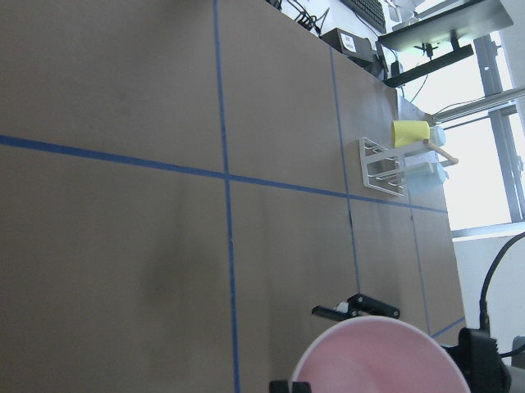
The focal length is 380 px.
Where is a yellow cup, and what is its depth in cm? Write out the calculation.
Pixel: (407, 131)
Edge pixels: (391, 133), (429, 133)
Span in pixels = 429 - 391 = 38 px
Real span ~ 8.8 cm
Distance from the camera = focal length * real span / span in pixels = 380 * 8.8 / 38 = 88.0 cm
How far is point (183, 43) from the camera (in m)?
0.596
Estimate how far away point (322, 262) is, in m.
0.775
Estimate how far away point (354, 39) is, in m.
1.209
